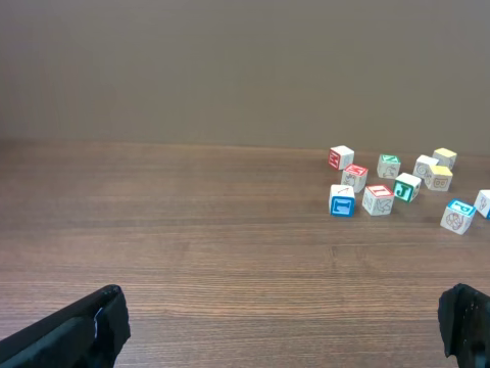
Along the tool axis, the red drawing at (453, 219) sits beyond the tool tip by 29 centimeters.
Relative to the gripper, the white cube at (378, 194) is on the right.
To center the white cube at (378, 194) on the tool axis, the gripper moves 12 centimeters right and 13 centimeters down.
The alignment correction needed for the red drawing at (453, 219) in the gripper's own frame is 21 centimeters right and 15 centimeters down.
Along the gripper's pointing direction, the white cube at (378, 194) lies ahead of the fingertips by 32 centimeters.
